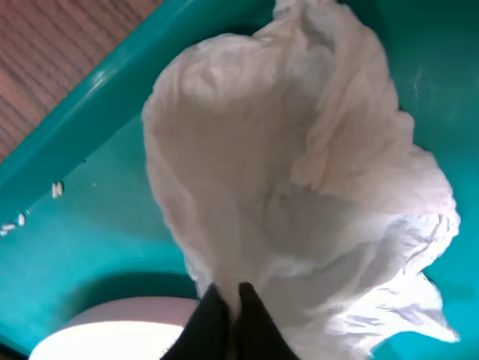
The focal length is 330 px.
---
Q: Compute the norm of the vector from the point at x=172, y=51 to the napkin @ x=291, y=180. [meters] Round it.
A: 0.05
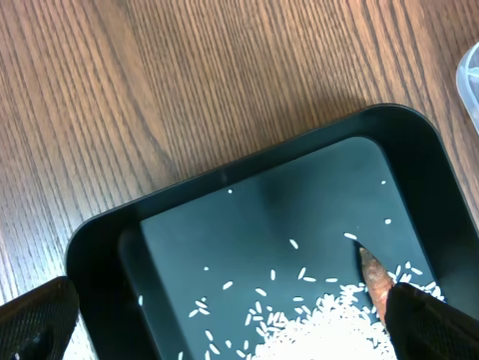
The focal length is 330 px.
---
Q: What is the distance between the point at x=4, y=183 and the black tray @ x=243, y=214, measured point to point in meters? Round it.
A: 0.15
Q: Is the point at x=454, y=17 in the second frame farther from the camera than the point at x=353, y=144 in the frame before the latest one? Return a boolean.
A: True
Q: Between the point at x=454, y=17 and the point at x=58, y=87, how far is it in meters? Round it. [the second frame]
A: 0.24
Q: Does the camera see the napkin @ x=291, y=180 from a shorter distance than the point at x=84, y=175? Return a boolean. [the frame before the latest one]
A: True
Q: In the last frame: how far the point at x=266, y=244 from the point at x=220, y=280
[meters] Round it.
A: 0.03
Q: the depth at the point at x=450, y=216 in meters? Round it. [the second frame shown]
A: 0.15
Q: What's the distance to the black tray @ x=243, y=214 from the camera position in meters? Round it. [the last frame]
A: 0.19
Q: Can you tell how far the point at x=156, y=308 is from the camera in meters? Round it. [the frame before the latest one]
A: 0.13
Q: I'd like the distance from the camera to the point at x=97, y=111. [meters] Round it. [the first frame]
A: 0.10
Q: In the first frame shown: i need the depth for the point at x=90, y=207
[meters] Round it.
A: 0.13
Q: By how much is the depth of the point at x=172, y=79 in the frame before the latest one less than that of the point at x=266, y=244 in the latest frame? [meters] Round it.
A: 0.10
